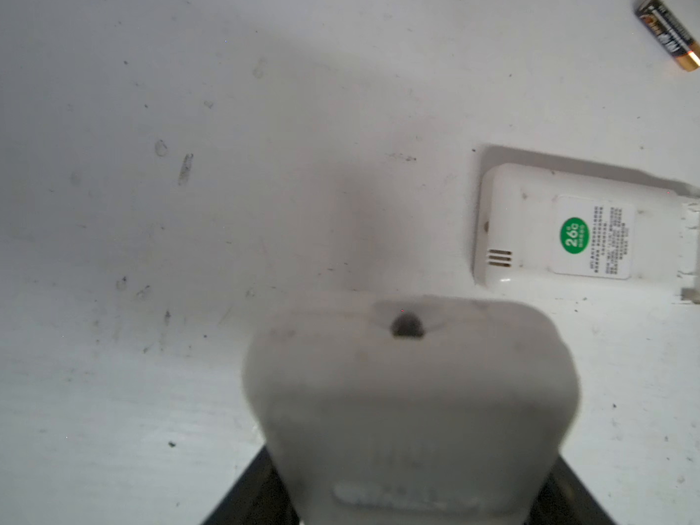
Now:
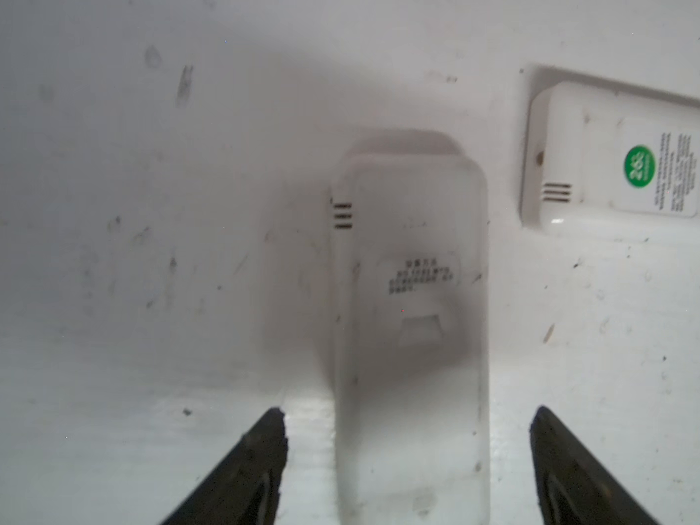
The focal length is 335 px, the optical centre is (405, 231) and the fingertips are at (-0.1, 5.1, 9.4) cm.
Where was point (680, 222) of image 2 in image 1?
[615, 284]
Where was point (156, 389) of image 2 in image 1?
[146, 423]
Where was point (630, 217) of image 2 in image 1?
[568, 279]
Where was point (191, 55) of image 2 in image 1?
[192, 145]
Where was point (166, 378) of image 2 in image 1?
[155, 413]
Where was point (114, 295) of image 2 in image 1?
[117, 342]
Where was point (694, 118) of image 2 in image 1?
[626, 192]
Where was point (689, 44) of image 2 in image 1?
[629, 123]
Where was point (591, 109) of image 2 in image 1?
[528, 188]
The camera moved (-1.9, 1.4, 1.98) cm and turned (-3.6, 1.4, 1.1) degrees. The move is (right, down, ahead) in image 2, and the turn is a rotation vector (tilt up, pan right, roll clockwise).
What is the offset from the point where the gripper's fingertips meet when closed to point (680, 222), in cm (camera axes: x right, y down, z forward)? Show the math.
Same point in image 1: (615, 284)
Lens distortion: small
With the camera's turn undone = (615, 284) rotated by (3.6, -1.4, -1.1) degrees = (603, 258)
Parallax in x = 603 - 680 = -77 px
Pixels from centre = 603 - 405 = 198 px
Depth = (focal length * move right - pixels from centre * move ahead) / parallax = (335 * (-1.9) - 198 * 1.98) / (-77) = (-636.5 - 392.04) / (-77) = -1028.54 / (-77) = 13.4 cm
Right of the camera = (x - centre x) * depth / focal length = (680 - 405) * 13.4 / 335 = 11.0 cm
Down from the camera = (y - centre y) * depth / focal length = (222 - 231) * 13.4 / 335 = -0.4 cm
From the fingertips = (right, down, depth) - fingertips = (11.0, -0.4, 13.4) - (-0.1, 5.1, 9.4) = (11.1, -5.5, 4.0) cm
Between the fingers? no
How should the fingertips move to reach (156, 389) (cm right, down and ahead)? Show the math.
Same point in image 1: (146, 423)
Lens distortion: small, but non-square pixels can throw off triangulation
Estimated depth: about 10.8 cm
Right of the camera: about -8.1 cm
Down from the camera: about 4.8 cm
From the fingertips = (right, down, depth) - fingertips = (-8.1, 4.8, 10.8) - (-0.1, 5.1, 9.4) = (-8.0, -0.3, 1.4) cm
Between the fingers? no
